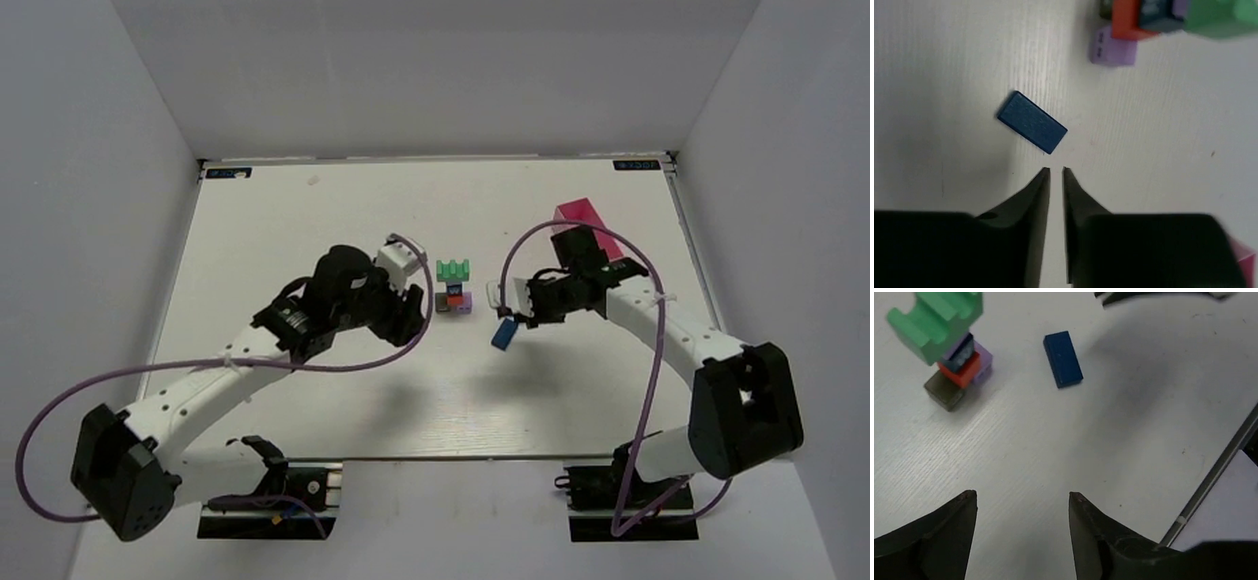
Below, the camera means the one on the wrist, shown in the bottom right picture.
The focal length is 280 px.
### Is the green notched block at pixel x=935, y=321 sitting left or right of the fingertips?
left

### i need the depth for the green notched block at pixel x=935, y=321
18.3 cm

